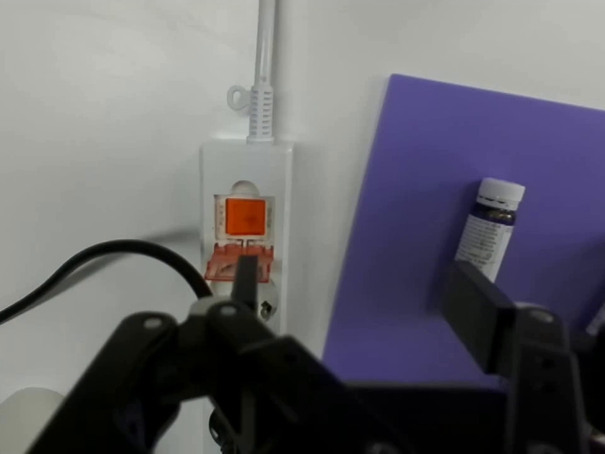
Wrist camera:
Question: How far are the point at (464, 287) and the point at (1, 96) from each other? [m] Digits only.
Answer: 0.279

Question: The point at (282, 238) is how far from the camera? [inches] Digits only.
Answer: 10.0

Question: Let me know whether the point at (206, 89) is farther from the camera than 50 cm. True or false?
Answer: false

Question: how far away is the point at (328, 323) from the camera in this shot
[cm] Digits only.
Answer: 30.7

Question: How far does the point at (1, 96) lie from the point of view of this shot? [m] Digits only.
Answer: 0.269

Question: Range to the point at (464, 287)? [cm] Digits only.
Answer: 15.3

